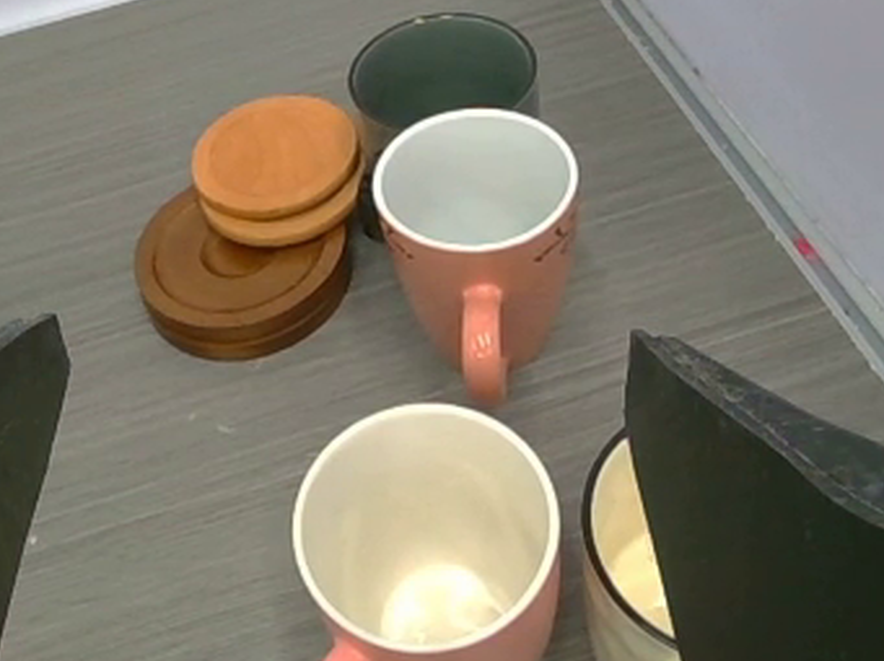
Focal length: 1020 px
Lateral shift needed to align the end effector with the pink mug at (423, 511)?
Something like 26 millimeters right.
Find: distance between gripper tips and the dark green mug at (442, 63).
I estimate 380 millimeters.
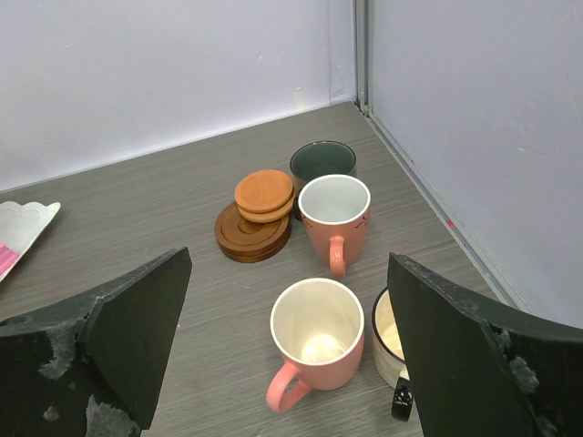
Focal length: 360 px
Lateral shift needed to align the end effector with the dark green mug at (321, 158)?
Something like 42 millimeters right.
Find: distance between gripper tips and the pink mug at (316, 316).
I estimate 229 millimeters.
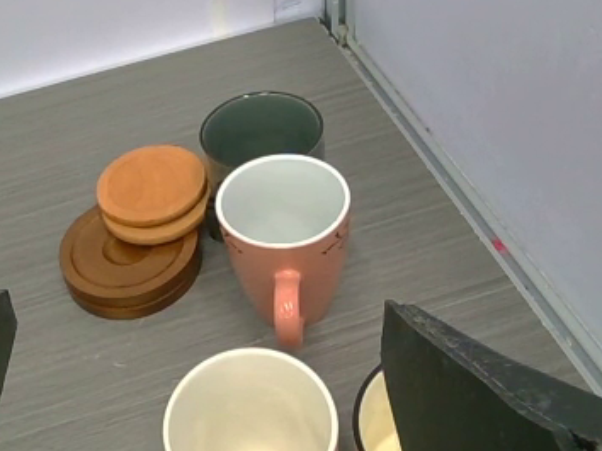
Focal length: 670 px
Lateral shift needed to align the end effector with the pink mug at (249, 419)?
Something like 26 millimeters right.
